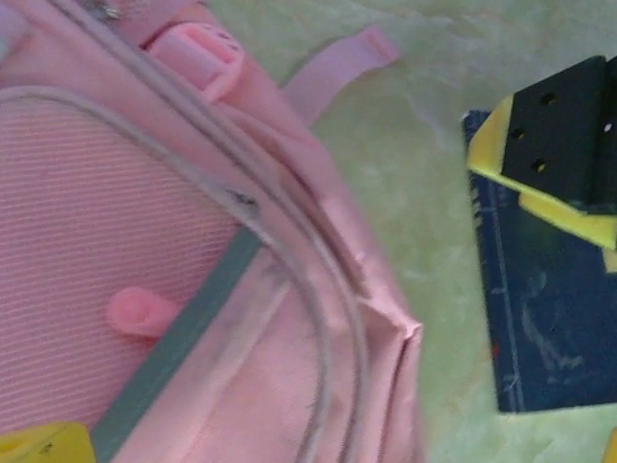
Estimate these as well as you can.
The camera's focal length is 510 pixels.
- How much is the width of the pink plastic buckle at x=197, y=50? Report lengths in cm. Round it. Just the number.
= 3
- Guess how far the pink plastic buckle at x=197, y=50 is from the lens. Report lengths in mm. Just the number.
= 209
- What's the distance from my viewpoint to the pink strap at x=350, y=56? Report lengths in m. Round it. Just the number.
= 0.31
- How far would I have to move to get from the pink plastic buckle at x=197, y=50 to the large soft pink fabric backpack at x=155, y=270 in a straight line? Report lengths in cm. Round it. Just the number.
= 10
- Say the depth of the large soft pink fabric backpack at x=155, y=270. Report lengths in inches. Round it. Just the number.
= 6
